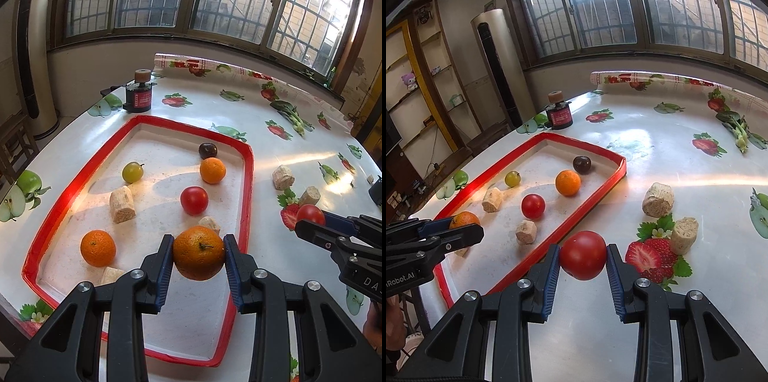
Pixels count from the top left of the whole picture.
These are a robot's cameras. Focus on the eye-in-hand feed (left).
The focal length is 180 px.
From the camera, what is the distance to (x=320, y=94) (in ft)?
3.293

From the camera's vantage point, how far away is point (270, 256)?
0.638ft

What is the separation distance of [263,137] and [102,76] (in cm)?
159.2

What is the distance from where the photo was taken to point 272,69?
1000mm

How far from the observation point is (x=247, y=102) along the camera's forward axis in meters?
0.490

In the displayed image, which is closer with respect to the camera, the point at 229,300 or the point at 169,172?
the point at 229,300

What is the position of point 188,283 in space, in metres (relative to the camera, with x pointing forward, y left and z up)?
(0.164, 0.004, -0.091)

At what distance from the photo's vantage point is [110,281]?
0.428 ft

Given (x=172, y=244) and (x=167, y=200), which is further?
(x=167, y=200)

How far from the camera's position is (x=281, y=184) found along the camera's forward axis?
0.836 feet

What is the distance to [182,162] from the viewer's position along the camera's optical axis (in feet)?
0.876

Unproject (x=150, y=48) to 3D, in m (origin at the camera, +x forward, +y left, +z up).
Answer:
(1.043, 0.321, 1.090)

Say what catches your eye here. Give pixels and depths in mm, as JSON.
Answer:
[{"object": "red-rimmed tray", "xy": [248, 188], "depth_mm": 227}]

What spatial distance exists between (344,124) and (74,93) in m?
2.172

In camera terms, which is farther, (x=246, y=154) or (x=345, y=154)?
(x=345, y=154)

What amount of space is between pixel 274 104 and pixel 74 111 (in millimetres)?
1969

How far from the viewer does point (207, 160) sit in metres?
0.236

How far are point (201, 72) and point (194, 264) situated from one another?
24.60 inches
